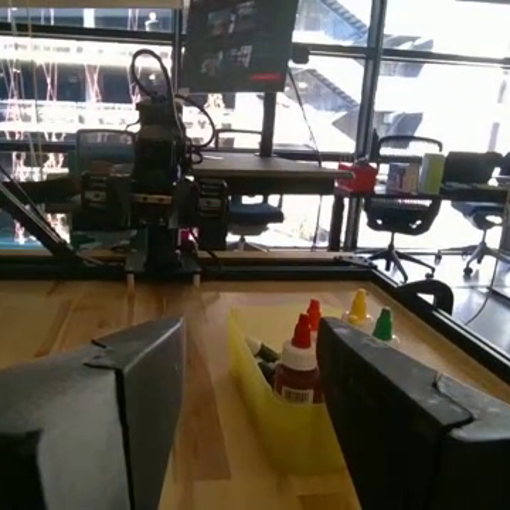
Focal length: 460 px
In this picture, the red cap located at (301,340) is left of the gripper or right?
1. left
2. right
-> 2.
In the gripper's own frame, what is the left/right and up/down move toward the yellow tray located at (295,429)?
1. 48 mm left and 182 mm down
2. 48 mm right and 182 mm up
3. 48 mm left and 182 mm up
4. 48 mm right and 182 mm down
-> 4.
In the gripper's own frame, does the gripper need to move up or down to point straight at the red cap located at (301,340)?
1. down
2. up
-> 1.
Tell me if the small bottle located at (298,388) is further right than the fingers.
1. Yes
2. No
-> 1.
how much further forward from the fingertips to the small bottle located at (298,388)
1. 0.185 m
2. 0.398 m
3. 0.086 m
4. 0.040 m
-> 1.
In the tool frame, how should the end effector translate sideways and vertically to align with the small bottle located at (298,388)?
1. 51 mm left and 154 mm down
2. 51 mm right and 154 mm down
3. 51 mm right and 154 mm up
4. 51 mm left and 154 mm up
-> 2.
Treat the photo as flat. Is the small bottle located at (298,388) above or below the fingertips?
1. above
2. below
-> 2.
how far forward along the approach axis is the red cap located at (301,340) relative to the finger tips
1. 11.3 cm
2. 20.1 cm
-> 2.
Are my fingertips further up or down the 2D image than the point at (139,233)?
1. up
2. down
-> 2.
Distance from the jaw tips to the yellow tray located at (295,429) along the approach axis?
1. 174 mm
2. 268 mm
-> 1.
